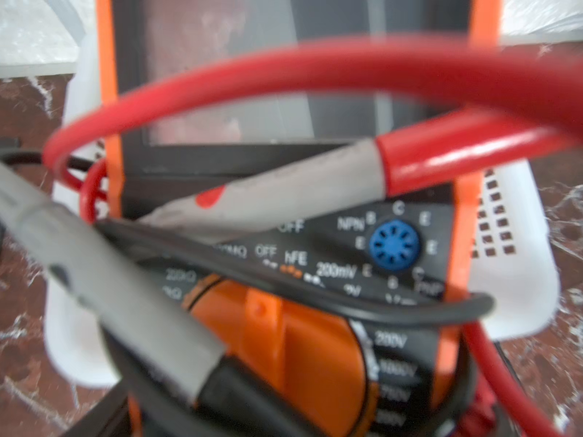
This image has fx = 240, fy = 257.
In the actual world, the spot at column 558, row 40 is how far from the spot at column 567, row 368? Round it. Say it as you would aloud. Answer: Seventeen inches.
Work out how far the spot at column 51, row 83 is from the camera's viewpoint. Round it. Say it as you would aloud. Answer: Eleven inches.
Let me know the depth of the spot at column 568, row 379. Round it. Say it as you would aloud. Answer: Eleven inches.
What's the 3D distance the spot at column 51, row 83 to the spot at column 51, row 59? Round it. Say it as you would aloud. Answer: Two inches.
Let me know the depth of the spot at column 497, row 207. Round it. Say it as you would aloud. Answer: Nine inches.
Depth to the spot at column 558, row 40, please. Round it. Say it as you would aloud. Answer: Sixteen inches.
